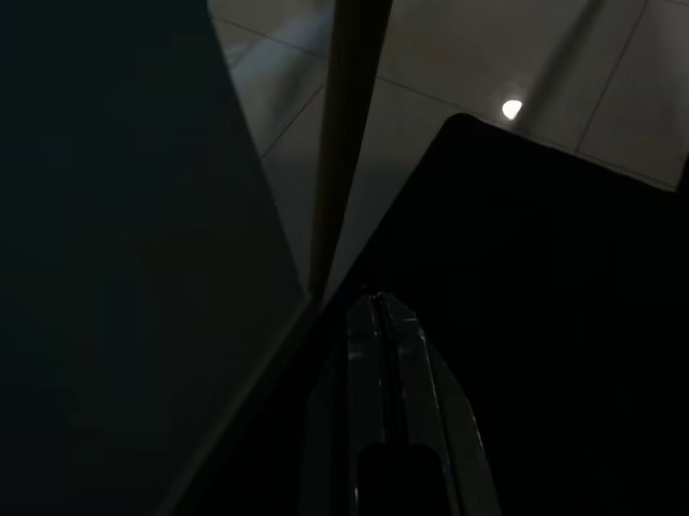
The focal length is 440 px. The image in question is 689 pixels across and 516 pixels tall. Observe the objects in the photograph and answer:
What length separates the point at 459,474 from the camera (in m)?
0.067

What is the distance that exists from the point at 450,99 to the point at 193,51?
84.5 cm

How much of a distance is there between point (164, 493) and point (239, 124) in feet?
1.723

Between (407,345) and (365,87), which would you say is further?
(365,87)

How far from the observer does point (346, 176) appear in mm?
530

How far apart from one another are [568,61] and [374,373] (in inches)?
47.79

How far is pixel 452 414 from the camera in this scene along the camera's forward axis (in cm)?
7.5

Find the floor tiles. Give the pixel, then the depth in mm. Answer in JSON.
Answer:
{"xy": [512, 110], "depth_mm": 996}

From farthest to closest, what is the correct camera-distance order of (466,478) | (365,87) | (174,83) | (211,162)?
(365,87) > (211,162) > (174,83) > (466,478)

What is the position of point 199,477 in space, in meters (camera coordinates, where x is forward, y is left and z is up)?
(0.648, 0.213, -0.330)

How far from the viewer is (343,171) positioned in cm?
52.2

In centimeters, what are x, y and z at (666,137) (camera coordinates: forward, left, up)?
(93.1, -69.0, 25.2)

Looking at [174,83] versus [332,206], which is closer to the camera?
[174,83]

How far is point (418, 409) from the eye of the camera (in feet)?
0.240

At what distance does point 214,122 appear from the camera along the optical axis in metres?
0.342

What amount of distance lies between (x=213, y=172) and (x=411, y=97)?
78.2 cm

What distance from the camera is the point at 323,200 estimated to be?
0.574 m

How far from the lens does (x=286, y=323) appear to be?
70.6 cm
